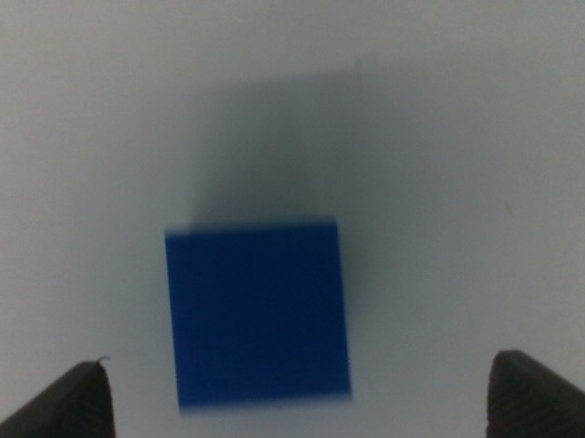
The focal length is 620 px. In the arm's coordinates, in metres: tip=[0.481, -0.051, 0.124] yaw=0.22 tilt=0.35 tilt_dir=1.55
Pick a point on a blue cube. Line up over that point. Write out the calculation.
Blue cube: pixel (257, 316)
Going straight down, the gripper lands at: (275, 346)
Gap right in the picture ≈ -0.005 m
Gap up in the picture ≈ 0.009 m
Picture right, in the arm's axes = (cos(yaw), sin(yaw)) = (cos(0.22), sin(0.22)) = (0.976, 0.218)
Picture up, in the arm's axes = (-sin(yaw), cos(yaw)) = (-0.218, 0.976)
Move = gap right × picture right + gap up × picture up = -0.005 × (0.976, 0.218) + 0.009 × (-0.218, 0.976) = (-0.007, 0.008) m
Target = tip + move = (0.481, -0.051) + (-0.007, 0.008) = (0.474, -0.043) m
Distance to move = √((-0.007)² + 0.008²) = 0.011 m
Already lined up (within 0.02 m)? 0.011 < 0.02, so yes
